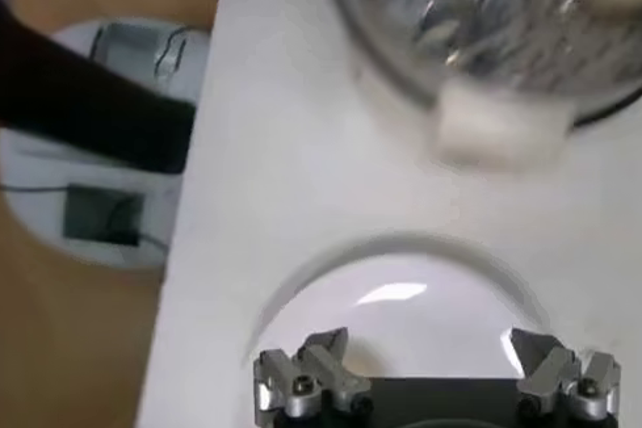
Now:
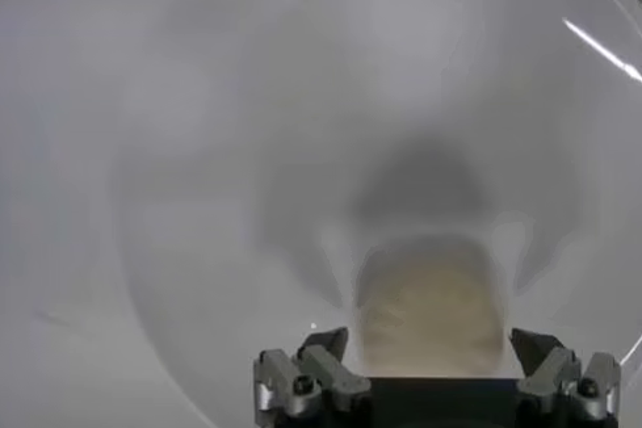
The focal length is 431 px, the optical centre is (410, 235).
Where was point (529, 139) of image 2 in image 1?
hidden
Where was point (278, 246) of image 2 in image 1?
hidden
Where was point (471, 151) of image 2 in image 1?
hidden
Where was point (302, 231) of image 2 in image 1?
hidden
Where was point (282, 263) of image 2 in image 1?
out of view
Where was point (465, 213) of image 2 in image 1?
hidden
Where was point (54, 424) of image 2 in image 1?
out of view
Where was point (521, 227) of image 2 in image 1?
out of view
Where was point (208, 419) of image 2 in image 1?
out of view
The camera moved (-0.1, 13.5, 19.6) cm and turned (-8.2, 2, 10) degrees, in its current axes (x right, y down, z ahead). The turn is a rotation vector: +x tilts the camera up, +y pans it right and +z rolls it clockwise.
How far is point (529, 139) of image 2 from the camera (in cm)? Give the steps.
In image 1: hidden, so can't triangulate
Depth ≈ 25.4 cm
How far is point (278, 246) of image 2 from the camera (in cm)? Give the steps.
In image 1: hidden, so can't triangulate
Depth ≈ 24.4 cm
